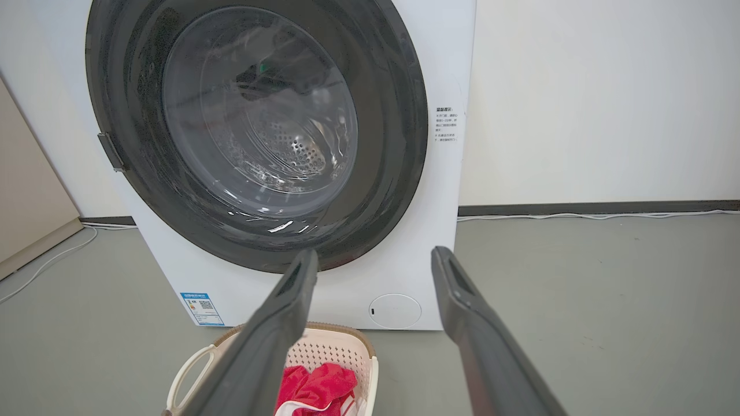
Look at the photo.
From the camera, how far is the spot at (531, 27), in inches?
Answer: I'd say 32.0 in.
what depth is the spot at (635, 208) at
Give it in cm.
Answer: About 109.4 cm.
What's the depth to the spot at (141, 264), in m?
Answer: 1.060 m from the camera.
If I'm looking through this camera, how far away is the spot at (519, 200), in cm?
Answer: Somewhere near 111.8 cm.
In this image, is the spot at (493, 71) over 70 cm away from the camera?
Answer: yes
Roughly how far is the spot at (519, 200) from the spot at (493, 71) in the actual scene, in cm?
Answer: ~48.9 cm
